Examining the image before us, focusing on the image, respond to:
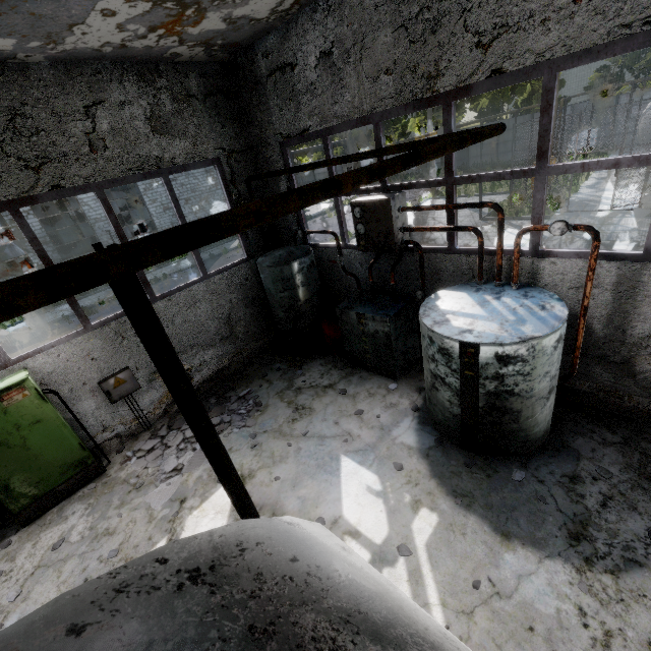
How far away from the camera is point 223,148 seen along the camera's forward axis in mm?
7609

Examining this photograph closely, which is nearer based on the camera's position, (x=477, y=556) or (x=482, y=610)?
(x=482, y=610)

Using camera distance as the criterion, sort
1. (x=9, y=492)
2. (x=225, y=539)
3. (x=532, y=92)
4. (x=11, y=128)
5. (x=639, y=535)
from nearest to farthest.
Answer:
(x=225, y=539) → (x=639, y=535) → (x=11, y=128) → (x=9, y=492) → (x=532, y=92)

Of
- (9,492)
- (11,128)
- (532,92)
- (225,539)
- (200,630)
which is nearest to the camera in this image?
(200,630)

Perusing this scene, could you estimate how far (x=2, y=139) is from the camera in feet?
16.8

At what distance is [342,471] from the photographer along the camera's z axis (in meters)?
5.49

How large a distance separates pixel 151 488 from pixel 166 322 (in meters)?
3.41

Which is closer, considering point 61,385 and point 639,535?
point 639,535

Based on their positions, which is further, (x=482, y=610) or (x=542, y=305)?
(x=542, y=305)

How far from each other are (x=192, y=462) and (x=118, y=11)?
23.6 ft

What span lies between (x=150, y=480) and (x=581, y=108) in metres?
38.6

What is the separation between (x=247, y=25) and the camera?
5777 mm

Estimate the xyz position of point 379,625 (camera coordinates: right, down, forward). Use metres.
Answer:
(0.22, 1.20, 1.30)

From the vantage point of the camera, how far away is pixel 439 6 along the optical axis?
4.39m

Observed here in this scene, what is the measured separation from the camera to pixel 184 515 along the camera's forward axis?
5.40 metres

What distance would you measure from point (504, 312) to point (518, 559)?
312 cm

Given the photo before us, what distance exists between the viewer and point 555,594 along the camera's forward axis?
3.58m

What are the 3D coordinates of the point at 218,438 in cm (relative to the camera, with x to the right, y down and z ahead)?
(-65, 69, 198)

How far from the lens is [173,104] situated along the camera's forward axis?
6703 millimetres

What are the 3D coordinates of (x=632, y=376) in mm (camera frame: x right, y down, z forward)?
(4663, 781, 4949)

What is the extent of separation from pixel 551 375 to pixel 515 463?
4.92 ft

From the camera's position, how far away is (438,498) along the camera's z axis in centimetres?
475

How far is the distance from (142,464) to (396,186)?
741 cm
